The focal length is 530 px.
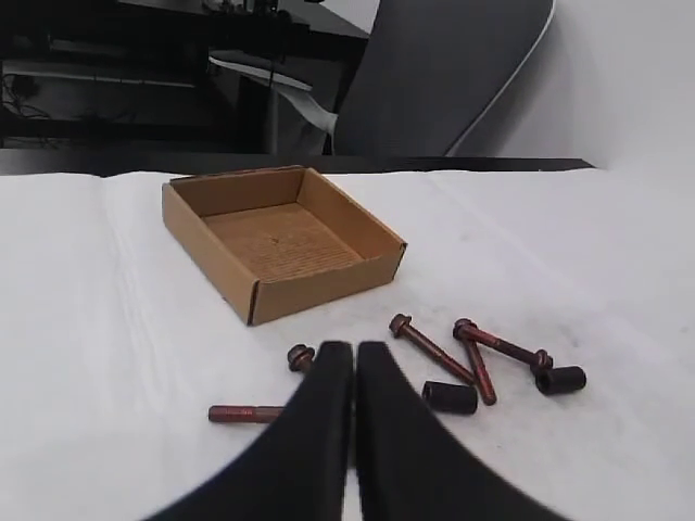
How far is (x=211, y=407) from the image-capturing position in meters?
0.306

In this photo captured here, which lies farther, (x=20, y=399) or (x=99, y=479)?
(x=20, y=399)

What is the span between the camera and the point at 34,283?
36.6 centimetres

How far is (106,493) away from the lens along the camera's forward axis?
257 millimetres

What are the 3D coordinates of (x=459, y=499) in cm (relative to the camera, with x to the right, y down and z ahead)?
(1.3, 3.0, 6.3)

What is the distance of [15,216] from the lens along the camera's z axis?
425 mm

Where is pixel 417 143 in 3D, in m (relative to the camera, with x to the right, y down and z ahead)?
(0.140, -0.189, 1.084)

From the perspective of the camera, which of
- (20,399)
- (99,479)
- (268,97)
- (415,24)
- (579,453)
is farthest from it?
(268,97)

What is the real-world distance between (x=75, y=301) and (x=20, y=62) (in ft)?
8.541

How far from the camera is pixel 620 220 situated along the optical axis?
2.382 ft

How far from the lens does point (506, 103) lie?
1.079m

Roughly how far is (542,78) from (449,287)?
67.7 cm

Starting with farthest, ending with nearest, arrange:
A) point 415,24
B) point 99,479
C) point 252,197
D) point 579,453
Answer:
1. point 415,24
2. point 252,197
3. point 579,453
4. point 99,479

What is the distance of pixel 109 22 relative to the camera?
1.158m

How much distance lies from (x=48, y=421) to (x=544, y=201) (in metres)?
0.627

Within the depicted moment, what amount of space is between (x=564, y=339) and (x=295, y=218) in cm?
26.5

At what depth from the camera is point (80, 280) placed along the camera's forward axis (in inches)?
14.90

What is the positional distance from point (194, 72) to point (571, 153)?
7.479ft

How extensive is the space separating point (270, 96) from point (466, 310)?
6.033 ft

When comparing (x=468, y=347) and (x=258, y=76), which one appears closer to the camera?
(x=468, y=347)

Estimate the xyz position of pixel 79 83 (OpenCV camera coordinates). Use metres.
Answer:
(-1.224, -0.703, 2.465)

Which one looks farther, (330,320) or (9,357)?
(330,320)

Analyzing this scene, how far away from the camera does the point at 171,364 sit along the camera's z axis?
0.333m
